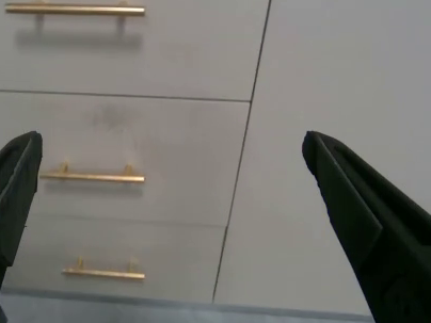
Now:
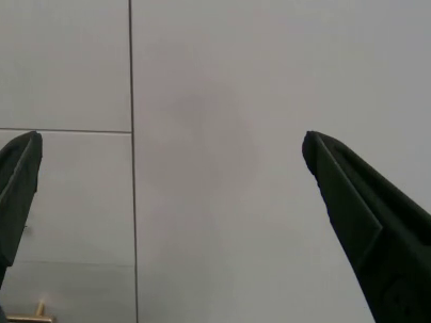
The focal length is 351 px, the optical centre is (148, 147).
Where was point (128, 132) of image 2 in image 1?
[248, 101]
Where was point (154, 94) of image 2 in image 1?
[277, 65]
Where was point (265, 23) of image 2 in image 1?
[383, 4]
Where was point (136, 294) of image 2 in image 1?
[215, 257]
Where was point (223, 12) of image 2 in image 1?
out of view
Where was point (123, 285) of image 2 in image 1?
[206, 247]
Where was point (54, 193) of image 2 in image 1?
[168, 156]
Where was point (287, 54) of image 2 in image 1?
[397, 31]
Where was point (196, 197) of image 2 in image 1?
[292, 161]
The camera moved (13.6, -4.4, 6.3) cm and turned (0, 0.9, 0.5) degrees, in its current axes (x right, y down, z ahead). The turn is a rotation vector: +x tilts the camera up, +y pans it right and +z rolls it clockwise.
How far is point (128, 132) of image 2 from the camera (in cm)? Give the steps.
In image 1: (248, 101)
Lens distortion: small
With the camera's turn undone = (248, 101) rotated by (0, -0.9, -0.5) degrees = (242, 100)
Shift in x = 242 − 128 = 114 px
Pixels from centre = 242 − 148 = 94 px
Depth = (focal length × move right − pixels from centre × move ahead) ÷ shift = (351 × 13.6 − 94 × 6.3) ÷ 114 = (4773.6 − 592.2) ÷ 114 = 4181.4 ÷ 114 = 36.7 cm
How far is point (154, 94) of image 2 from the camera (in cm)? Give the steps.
In image 1: (277, 65)
Lens distortion: small
With the camera's turn undone = (277, 65) rotated by (0, -0.9, -0.5) degrees = (270, 64)
Shift in x = 270 − 154 = 116 px
Pixels from centre = 270 − 148 = 122 px
Depth = (focal length × move right − pixels from centre × move ahead) ÷ shift = (351 × 13.6 − 122 × 6.3) ÷ 116 = (4773.6 − 768.6) ÷ 116 = 4005 ÷ 116 = 34.5 cm
